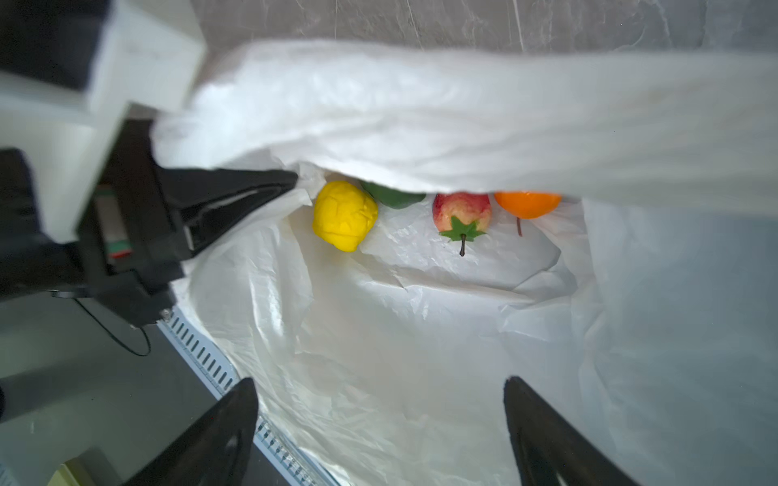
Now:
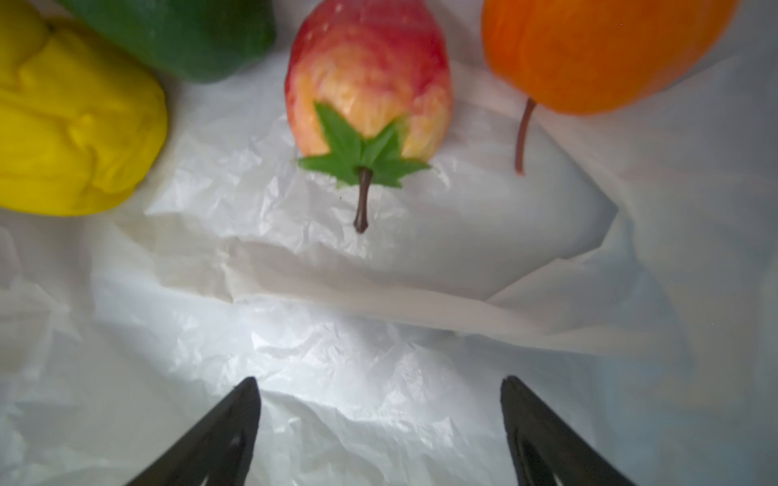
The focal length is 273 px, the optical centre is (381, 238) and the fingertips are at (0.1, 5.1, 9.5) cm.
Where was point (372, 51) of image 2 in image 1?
[467, 202]
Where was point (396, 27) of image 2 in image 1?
[474, 195]
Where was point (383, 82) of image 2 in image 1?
[471, 210]
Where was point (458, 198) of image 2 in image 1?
[496, 246]
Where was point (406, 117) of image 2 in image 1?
[478, 219]
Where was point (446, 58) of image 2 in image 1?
[489, 202]
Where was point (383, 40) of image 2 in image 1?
[470, 198]
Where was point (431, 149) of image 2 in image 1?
[486, 228]
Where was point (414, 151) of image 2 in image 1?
[480, 228]
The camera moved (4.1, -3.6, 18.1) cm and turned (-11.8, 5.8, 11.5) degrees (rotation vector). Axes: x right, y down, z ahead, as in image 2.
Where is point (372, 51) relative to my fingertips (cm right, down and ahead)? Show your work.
Match in image 1: (467, 202)
Lens distortion: small, but non-square pixels can throw off triangulation
Estimated depth ≈ 9.1 cm
Right of the camera ≈ -0.3 cm
Down from the camera ≈ -5.8 cm
Offset = (right, down, depth) − fingertips = (-0.3, -5.8, 9.1) − (0.1, 5.1, 9.5) = (-0.4, -10.9, -0.4) cm
Between the fingers? no
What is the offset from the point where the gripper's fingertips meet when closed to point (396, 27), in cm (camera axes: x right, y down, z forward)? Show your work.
Match in image 1: (474, 195)
Lens distortion: small, but non-square pixels can throw off triangulation
Estimated depth ≈ 9.4 cm
Right of the camera ≈ 0.5 cm
Down from the camera ≈ -6.8 cm
Offset = (right, down, depth) − fingertips = (0.5, -6.8, 9.4) − (0.1, 5.1, 9.5) = (0.4, -11.9, -0.1) cm
Between the fingers? no
